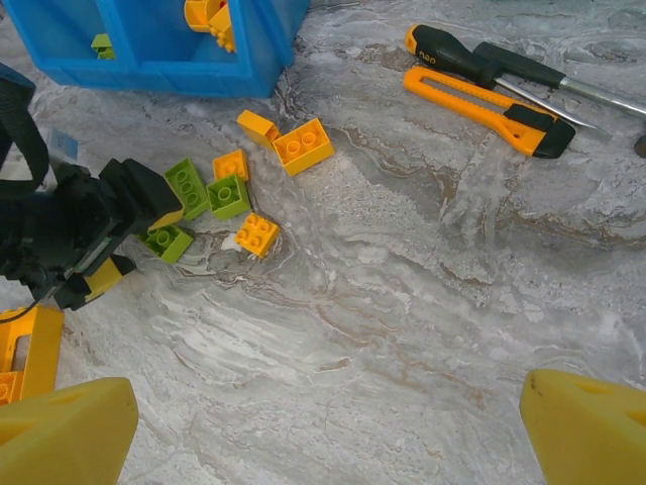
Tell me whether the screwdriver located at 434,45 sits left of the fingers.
No
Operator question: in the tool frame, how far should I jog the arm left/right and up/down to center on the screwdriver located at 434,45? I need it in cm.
Right by 9.9 centimetres and up by 8.2 centimetres
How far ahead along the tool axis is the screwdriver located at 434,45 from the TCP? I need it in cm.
~32.3 centimetres
